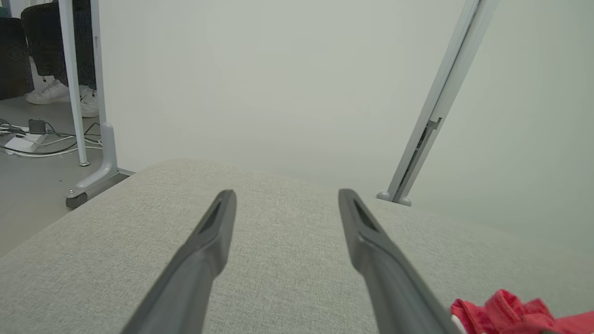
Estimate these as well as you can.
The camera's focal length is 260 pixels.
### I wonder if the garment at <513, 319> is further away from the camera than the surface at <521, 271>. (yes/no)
No

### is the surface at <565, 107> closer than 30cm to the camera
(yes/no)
No

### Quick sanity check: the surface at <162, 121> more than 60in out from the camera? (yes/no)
No

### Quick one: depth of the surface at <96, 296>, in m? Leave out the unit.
0.201

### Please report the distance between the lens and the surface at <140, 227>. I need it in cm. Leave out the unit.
28.8

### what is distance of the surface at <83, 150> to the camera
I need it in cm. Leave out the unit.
107.8

